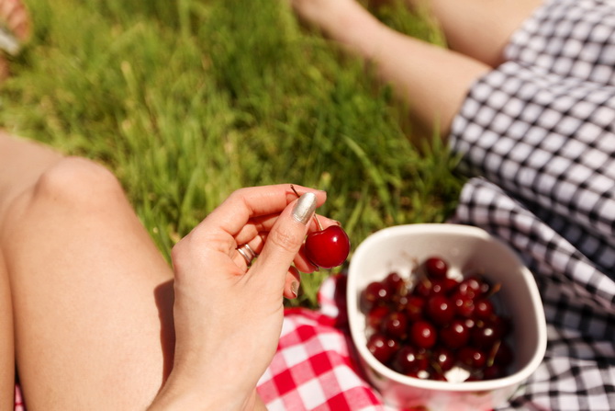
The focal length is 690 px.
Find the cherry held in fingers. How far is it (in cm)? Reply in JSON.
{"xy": [327, 245], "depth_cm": 34.6}
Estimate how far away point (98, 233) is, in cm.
37.1
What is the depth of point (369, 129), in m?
0.502
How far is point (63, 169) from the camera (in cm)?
38.4
